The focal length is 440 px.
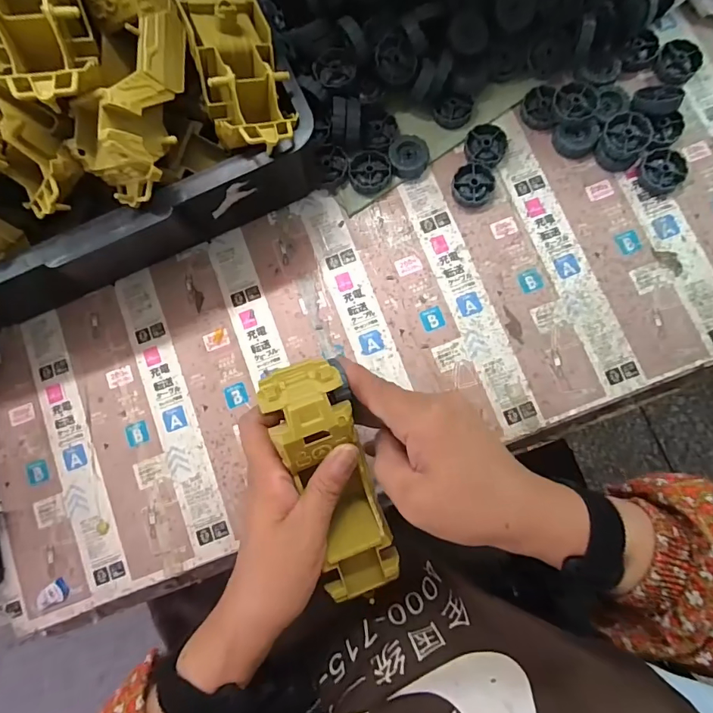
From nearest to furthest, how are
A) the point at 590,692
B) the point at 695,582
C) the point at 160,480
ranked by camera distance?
the point at 590,692
the point at 695,582
the point at 160,480

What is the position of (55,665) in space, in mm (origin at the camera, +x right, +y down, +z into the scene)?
(-790, 812, 1153)

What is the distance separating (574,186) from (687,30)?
0.191 m

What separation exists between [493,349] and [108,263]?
33.8 centimetres

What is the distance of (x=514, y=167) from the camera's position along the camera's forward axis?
417mm

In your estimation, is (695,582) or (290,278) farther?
(290,278)

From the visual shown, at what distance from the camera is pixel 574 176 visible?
413 mm

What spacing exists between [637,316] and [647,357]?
0.124ft

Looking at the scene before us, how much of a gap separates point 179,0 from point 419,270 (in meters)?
0.267

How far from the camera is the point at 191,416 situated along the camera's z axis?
1.306 feet

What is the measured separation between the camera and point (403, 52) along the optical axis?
1.305 feet

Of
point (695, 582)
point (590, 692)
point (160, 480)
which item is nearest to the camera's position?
point (590, 692)

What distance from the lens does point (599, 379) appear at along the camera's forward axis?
1.259 ft

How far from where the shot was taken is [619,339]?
387 millimetres

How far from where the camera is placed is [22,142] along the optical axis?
0.940 feet

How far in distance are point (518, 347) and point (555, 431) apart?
0.082 metres

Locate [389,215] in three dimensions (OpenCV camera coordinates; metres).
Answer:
(0.031, -0.134, 0.418)

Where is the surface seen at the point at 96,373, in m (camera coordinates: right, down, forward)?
(-0.243, 0.016, 0.410)

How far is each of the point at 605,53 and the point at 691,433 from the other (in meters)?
0.878

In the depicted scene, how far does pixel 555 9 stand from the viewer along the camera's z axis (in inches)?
15.65

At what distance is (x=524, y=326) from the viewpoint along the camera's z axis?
395 millimetres

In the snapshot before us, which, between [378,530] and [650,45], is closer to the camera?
[378,530]

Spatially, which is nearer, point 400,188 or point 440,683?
point 440,683
